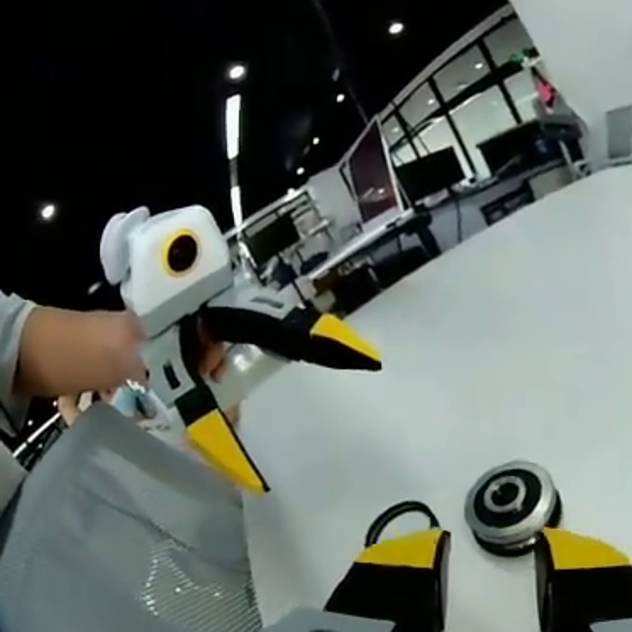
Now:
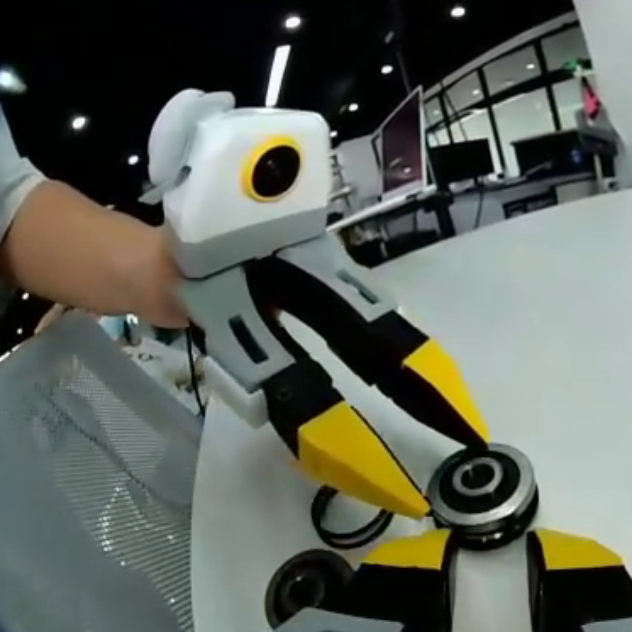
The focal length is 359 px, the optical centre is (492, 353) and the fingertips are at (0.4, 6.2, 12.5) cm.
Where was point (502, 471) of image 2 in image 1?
[525, 487]
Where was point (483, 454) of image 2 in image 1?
[507, 473]
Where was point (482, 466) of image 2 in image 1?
[507, 485]
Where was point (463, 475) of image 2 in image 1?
[492, 494]
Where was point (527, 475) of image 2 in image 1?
[548, 485]
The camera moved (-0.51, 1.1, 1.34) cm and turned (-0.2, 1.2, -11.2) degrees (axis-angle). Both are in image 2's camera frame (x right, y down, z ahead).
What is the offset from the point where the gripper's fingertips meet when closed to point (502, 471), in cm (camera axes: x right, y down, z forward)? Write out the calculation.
Same point in image 1: (525, 487)
Lens distortion: too large to triangulate
Depth ≈ 13.2 cm
Right of the camera ≈ 0.4 cm
Down from the camera ≈ 4.5 cm
Offset = (right, down, depth) − fingertips = (0.4, 4.5, 13.2) − (0.4, 6.2, 12.5) = (0.0, -1.7, 0.7) cm
If I closed now, would that point be between the fingertips? maybe
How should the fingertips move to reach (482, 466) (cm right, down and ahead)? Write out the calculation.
Same point in image 1: (507, 485)
Lens distortion: too large to triangulate
Depth ≈ 13.7 cm
Right of the camera ≈ -0.4 cm
Down from the camera ≈ 4.5 cm
Offset = (right, down, depth) − fingertips = (-0.4, 4.5, 13.7) − (0.4, 6.2, 12.5) = (-0.8, -1.7, 1.2) cm
If I closed now, would that point be between the fingertips? maybe
